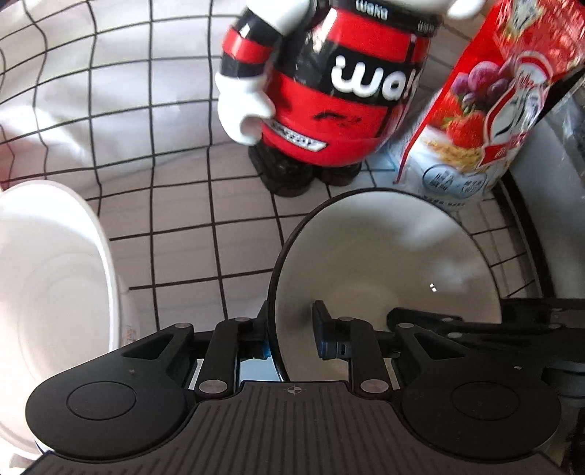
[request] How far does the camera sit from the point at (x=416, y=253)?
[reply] 0.160m
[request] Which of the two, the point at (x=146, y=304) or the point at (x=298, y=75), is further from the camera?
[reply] the point at (x=146, y=304)
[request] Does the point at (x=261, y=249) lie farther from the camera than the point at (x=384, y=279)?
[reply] yes
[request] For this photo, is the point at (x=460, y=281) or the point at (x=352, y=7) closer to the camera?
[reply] the point at (x=352, y=7)
